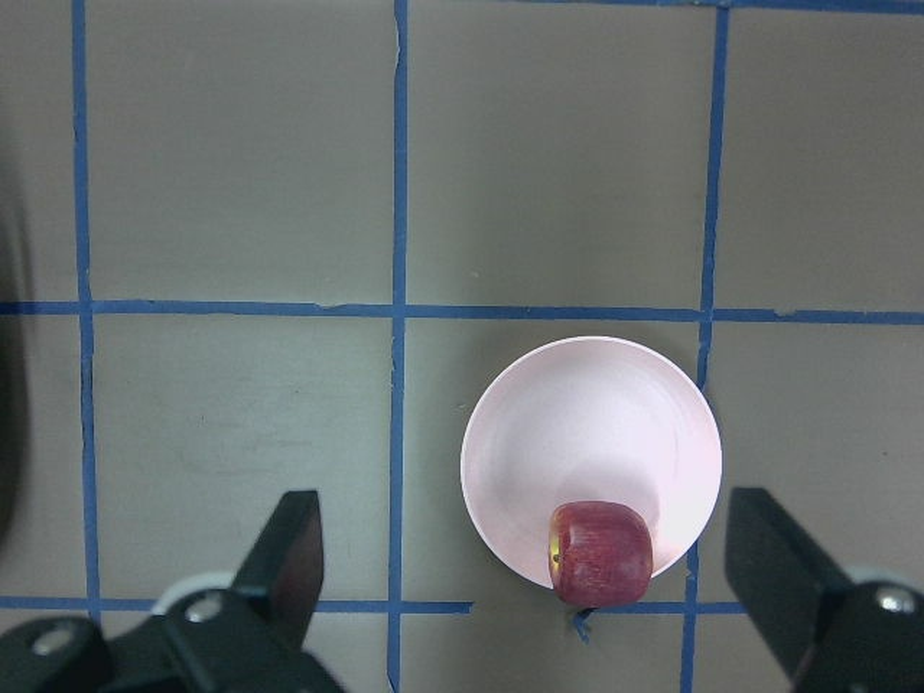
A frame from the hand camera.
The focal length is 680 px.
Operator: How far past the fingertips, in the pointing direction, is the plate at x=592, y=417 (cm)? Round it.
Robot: 36
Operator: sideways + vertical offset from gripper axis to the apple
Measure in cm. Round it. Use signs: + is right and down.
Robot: (7, 17)
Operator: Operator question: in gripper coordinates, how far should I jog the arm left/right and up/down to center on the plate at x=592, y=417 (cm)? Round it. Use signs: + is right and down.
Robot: (7, 9)
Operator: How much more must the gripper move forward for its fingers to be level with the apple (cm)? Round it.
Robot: 27
